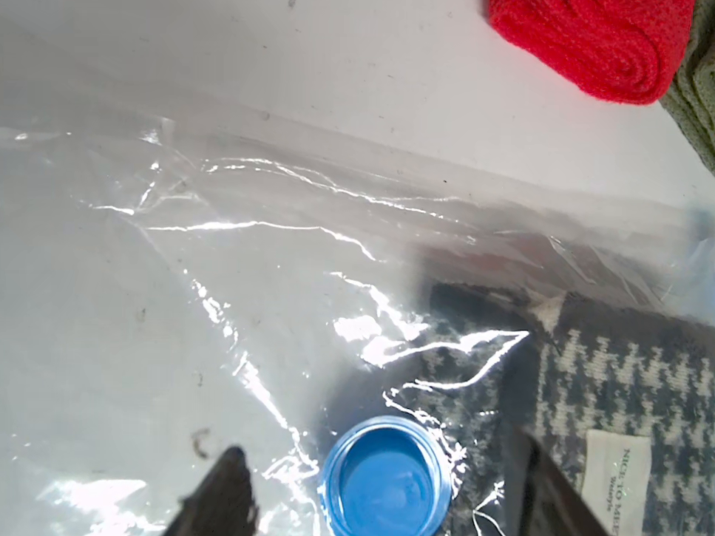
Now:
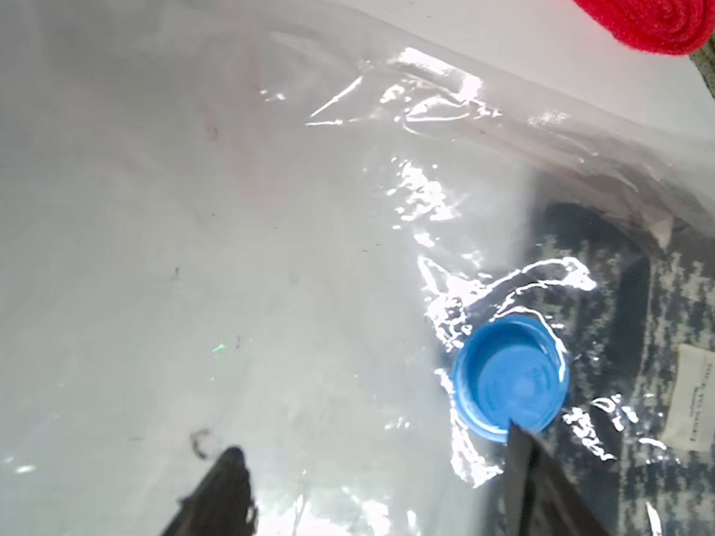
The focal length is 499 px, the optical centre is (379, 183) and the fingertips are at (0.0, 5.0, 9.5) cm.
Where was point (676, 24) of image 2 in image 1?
[635, 76]
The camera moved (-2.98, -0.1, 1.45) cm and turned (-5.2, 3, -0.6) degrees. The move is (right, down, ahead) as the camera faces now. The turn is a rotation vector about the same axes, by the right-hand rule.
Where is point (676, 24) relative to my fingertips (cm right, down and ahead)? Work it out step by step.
In image 1: (635, 76)
Lens distortion: small
Corrected for the turn = (635, 76) rotated by (5.2, -3, 0.6) degrees = (610, 34)
Parallax in x = 610 - 676 = -66 px
Pixels from centre = 610 - 379 = 231 px
Depth = (focal length * move right - pixels from centre * move ahead) / parallax = (499 * (-2.98) - 231 * 1.45) / (-66) = (-1487.02 - 334.95) / (-66) = -1821.97 / (-66) = 27.6 cm
Right of the camera: about 16.4 cm
Down from the camera: about -8.2 cm
Offset = (right, down, depth) - fingertips = (16.4, -8.2, 27.6) - (0.0, 5.0, 9.5) = (16.4, -13.2, 18.1) cm
Between the fingers? no
